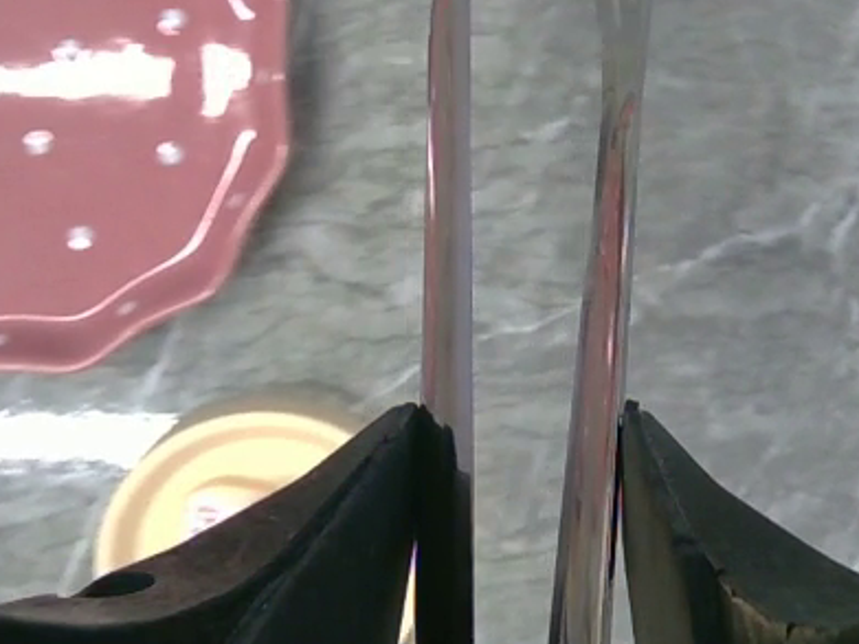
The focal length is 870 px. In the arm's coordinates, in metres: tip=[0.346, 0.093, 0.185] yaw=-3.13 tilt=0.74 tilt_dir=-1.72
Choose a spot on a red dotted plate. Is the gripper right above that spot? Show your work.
Red dotted plate: at (60, 1)
Spot straight below the gripper: (471, 300)
Offset right in the picture ≈ -0.132 m
Offset up in the picture ≈ 0.102 m
Picture right, in the arm's axes = (cos(yaw), sin(yaw)) = (cos(-3.13), sin(-3.13)) = (-1.000, -0.012)
Picture up, in the arm's axes = (-sin(yaw), cos(yaw)) = (0.012, -1.000)
Move = offset right × picture right + offset up × picture up = -0.132 × (-1.000, -0.012) + 0.102 × (0.012, -1.000) = (0.133, -0.100) m
Target = tip + move = (0.346, 0.093) + (0.133, -0.100) = (0.479, -0.007) m
Length of the move = √(0.133² + (-0.100)²) = 0.166 m
Lined up (within 0.02 m)? 0.166 ≥ 0.02, so no
